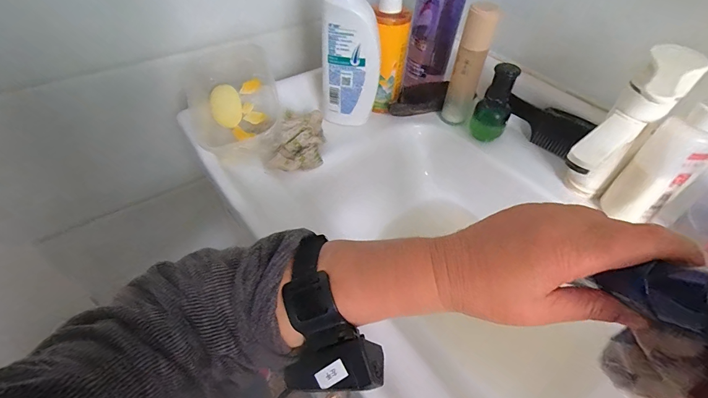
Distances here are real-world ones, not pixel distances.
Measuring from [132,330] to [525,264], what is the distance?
25.7 cm

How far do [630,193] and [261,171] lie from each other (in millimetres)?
443

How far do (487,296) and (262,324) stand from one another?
0.151 meters

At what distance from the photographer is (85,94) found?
1.673 feet

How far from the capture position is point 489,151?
528 millimetres

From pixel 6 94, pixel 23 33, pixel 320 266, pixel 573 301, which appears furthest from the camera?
pixel 6 94

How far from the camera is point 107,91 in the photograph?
1.729 feet

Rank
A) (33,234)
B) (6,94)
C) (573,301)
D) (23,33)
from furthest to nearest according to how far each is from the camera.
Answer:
(33,234), (6,94), (23,33), (573,301)

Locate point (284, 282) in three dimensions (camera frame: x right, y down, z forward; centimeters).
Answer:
(-5.0, 6.1, 25.5)

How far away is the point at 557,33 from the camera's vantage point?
47.6 cm

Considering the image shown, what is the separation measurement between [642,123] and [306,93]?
454 millimetres

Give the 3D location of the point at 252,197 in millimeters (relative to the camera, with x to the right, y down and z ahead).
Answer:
(-125, -2, 428)

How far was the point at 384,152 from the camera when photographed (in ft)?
1.717

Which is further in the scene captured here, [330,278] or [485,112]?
[485,112]

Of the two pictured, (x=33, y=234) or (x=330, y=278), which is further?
(x=33, y=234)

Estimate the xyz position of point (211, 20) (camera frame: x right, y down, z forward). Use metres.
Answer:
(-0.219, -0.275, 0.537)

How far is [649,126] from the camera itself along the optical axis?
37.0 centimetres

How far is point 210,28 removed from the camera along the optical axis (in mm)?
553

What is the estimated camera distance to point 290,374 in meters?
0.258

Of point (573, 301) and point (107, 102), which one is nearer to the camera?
point (573, 301)

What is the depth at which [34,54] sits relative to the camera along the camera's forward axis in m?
0.362

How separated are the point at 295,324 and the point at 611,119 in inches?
14.91

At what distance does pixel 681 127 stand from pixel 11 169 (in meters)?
0.783
